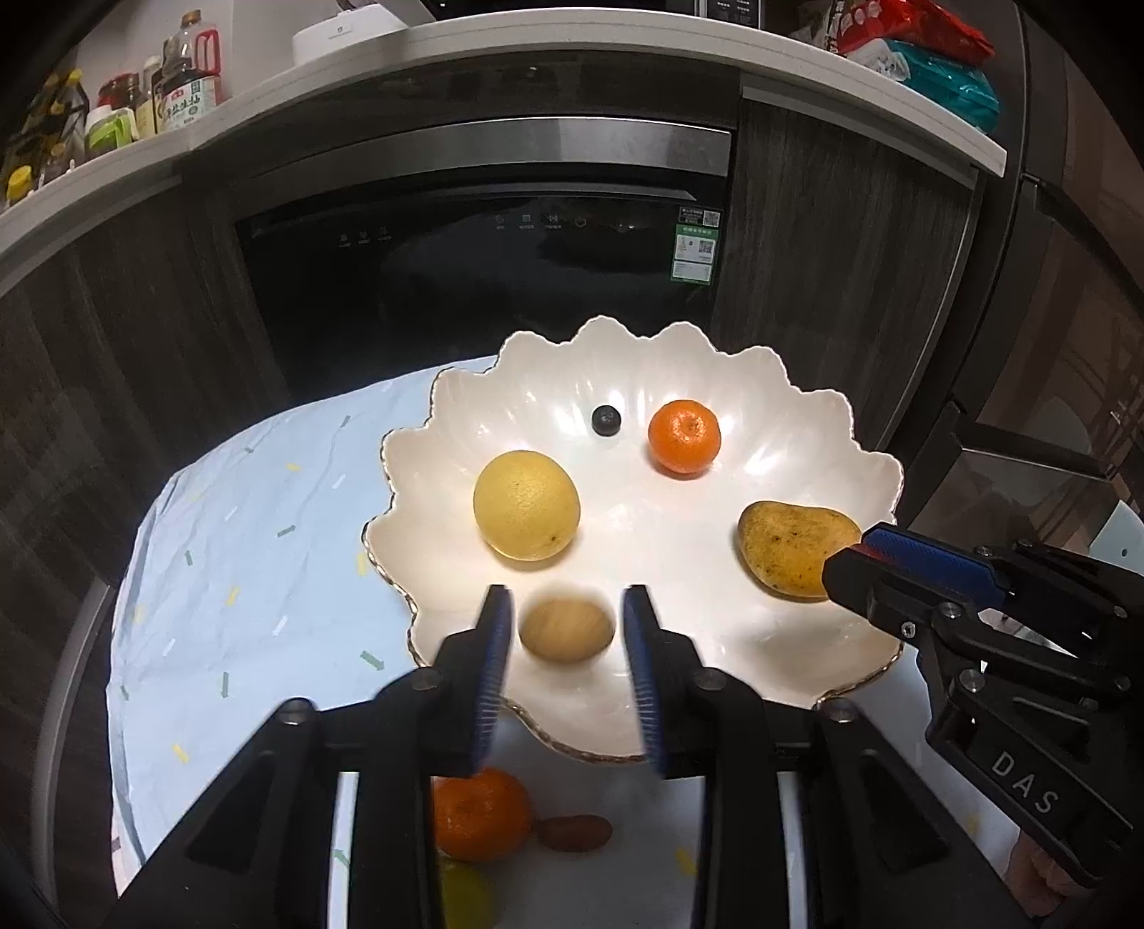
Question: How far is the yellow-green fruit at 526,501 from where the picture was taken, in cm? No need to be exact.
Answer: 21 centimetres

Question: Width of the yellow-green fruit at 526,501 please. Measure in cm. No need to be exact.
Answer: 5 centimetres

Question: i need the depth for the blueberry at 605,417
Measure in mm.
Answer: 303 millimetres

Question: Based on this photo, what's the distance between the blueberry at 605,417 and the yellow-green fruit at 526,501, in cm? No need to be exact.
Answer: 12 centimetres

